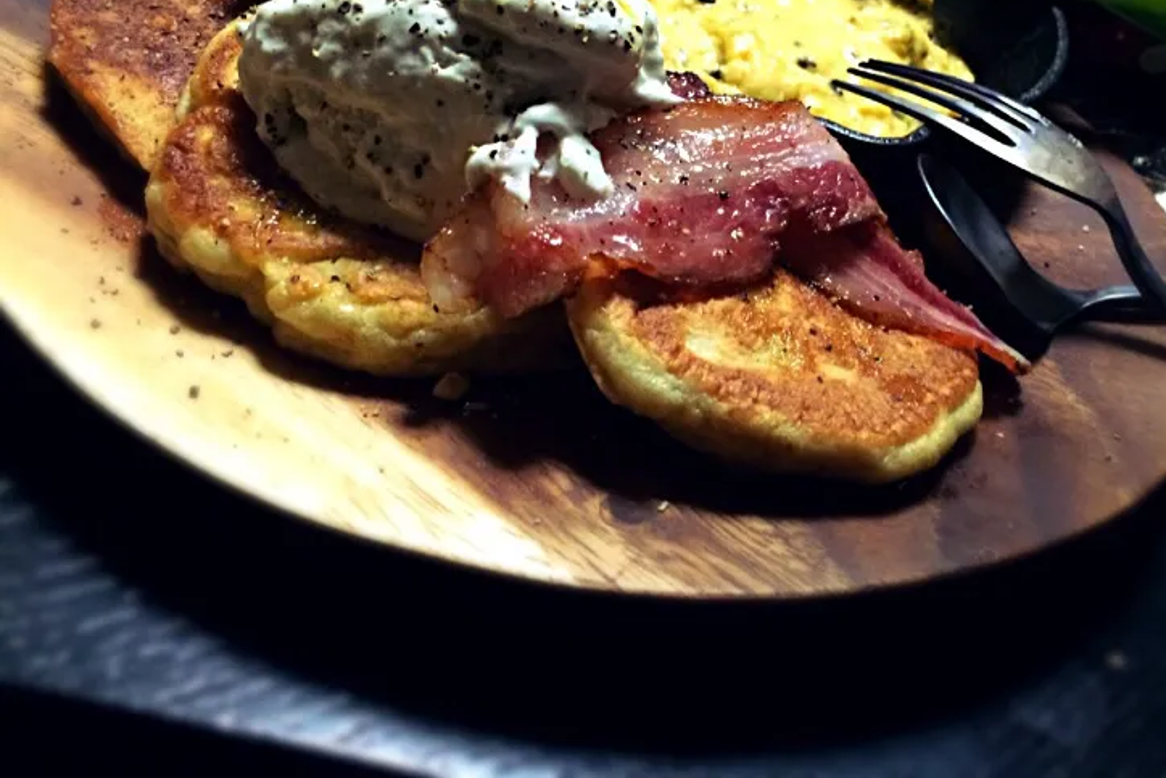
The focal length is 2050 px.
Question: So how far away from us is the scrambled egg in this picture? In mm, please. Just the number.
Answer: 466

Question: need distance the pink bacon fat seen at (x=704, y=219) to the scrambled egg seen at (x=769, y=18)
In mm, please. Just the number.
Answer: 104

Question: The pink bacon fat closer than 170 mm to the lens?
Answer: No.

